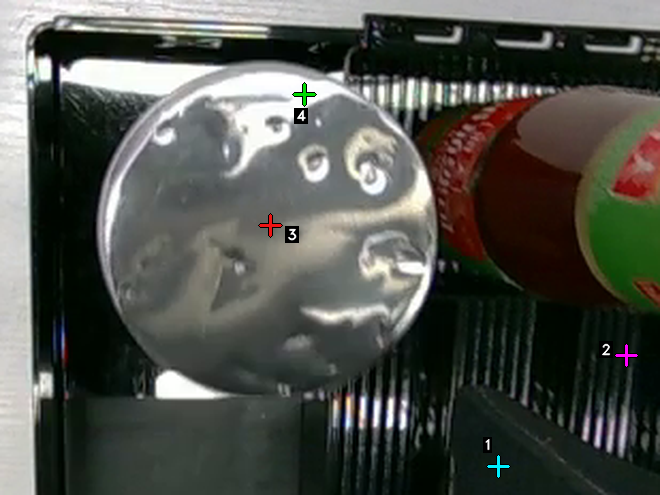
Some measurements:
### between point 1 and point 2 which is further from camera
Point 2 sits farther back.

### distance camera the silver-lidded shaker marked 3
It's 13.9 cm away.

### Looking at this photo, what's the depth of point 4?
I'd say 13.8 cm.

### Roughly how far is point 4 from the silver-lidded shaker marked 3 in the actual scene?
It comes to 2.2 cm.

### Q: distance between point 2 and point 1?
They're about 20.5 cm apart.

